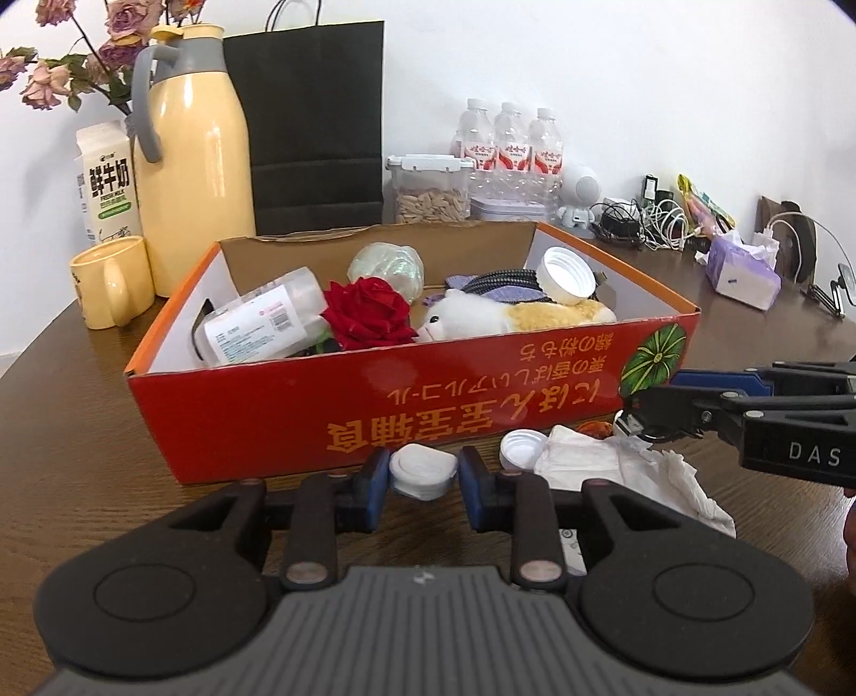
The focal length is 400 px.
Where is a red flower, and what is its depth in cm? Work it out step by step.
Location: (367, 315)
Opposite edges: (326, 319), (409, 306)
Span in the image = sqrt((409 - 326)^2 + (319 - 306)^2) = 84 px
True span: about 4.9 cm
Distance = focal length * true span / span in the image = 400 * 4.9 / 84 = 23.3 cm
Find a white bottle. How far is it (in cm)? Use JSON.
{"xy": [474, 138], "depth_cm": 56.6}
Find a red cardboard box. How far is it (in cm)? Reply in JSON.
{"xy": [319, 411], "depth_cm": 16.9}
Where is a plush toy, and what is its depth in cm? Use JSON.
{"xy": [461, 315], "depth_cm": 24.6}
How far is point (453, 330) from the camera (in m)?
0.244
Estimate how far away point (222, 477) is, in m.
0.176
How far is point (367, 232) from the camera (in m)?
0.353
